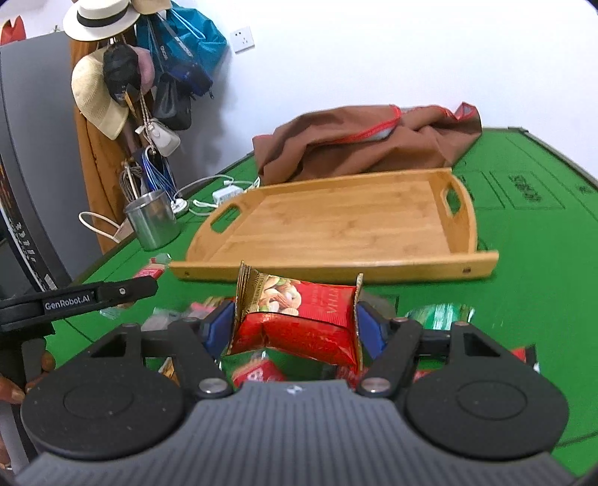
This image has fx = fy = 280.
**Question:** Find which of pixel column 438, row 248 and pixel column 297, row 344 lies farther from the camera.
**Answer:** Pixel column 438, row 248

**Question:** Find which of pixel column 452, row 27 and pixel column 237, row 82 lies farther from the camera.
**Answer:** Pixel column 237, row 82

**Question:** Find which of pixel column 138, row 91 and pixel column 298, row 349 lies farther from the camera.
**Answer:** Pixel column 138, row 91

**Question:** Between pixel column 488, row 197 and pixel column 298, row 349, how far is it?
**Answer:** 385mm

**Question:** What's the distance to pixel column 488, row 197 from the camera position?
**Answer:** 349mm

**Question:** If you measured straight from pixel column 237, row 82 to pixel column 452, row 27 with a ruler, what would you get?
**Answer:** 798mm

